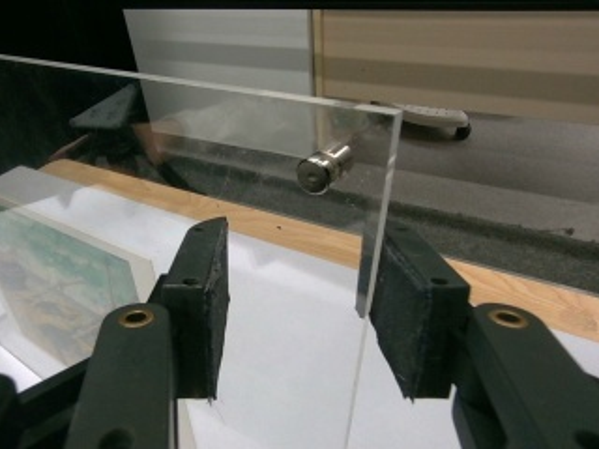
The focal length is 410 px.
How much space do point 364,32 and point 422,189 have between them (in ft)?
1.923

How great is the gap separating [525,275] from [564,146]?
0.778 metres

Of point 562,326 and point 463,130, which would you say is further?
point 463,130

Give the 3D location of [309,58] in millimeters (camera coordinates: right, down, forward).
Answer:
(31, -539, 1330)

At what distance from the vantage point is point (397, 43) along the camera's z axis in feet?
4.021

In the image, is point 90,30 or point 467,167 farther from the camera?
point 467,167

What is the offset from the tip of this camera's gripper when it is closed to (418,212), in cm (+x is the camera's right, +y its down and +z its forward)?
(40.1, -4.8, 131.2)

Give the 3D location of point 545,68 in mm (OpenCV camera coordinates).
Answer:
(642, -411, 1125)

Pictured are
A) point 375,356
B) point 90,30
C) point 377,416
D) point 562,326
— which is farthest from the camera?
point 90,30

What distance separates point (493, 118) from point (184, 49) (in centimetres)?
136.4

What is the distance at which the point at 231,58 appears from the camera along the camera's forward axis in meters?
1.427

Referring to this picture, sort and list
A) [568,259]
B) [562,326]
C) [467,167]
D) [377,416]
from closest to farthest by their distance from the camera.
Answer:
[377,416] < [562,326] < [568,259] < [467,167]

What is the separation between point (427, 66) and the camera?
48.70 inches

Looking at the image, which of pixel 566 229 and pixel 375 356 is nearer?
pixel 375 356

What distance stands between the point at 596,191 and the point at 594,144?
13.49 inches

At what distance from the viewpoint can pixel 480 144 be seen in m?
1.724

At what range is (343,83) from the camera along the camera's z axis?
136.9 cm

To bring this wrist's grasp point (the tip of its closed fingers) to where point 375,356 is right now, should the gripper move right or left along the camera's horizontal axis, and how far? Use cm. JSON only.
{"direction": "right", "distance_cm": 5.7}

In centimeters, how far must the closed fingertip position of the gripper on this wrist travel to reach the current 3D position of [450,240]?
128.8

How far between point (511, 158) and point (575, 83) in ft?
1.763

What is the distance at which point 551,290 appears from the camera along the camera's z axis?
37.2cm

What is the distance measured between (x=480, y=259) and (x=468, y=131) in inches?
28.90

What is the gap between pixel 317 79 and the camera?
1.382 meters

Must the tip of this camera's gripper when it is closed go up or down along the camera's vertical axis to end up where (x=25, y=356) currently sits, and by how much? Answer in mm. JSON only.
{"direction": "down", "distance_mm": 95}

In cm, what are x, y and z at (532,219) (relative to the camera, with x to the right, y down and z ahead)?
(73.4, -1.5, 135.8)

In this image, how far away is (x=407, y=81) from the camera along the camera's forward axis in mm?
1291

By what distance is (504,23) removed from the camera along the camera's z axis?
1095 mm
